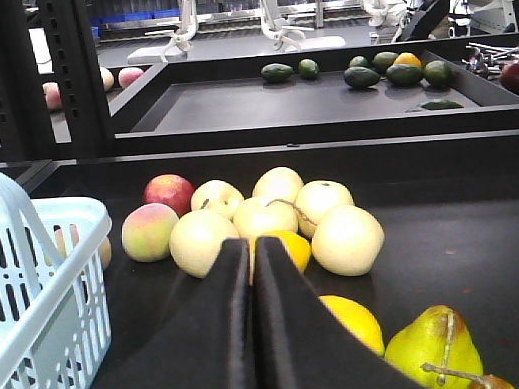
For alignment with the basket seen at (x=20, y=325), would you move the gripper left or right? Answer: left
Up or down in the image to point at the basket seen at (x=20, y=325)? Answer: down
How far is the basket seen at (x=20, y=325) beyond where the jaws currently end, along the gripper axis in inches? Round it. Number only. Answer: 6
